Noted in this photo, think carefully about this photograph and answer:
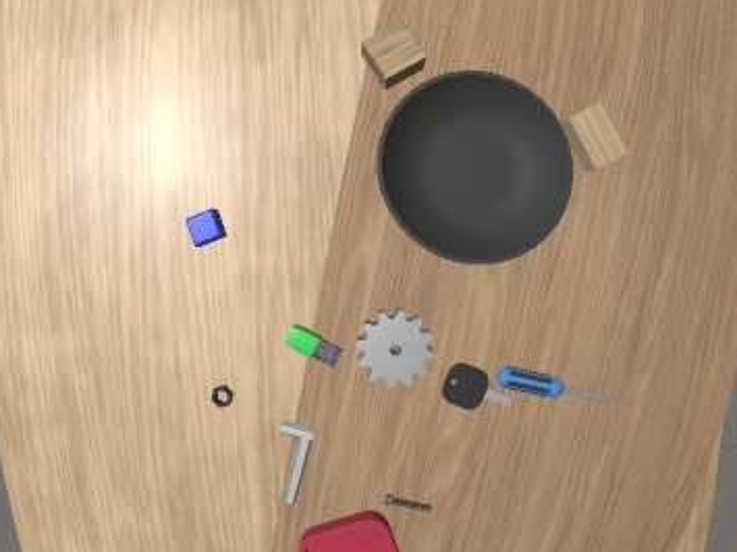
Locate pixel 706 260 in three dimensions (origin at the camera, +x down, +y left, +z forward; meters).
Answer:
(-0.019, -0.234, 0.383)

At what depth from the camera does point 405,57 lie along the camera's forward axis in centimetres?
35.1

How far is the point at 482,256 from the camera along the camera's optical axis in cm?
35.9

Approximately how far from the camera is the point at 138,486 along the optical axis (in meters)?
0.391

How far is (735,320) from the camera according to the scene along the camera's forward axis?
385 millimetres

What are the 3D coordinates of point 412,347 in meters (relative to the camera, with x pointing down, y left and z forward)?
(0.043, -0.026, 0.365)

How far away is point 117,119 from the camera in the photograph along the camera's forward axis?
38.0cm

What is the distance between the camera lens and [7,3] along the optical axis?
37.6 cm

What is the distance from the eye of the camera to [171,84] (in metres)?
0.380

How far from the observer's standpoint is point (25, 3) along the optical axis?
376 mm
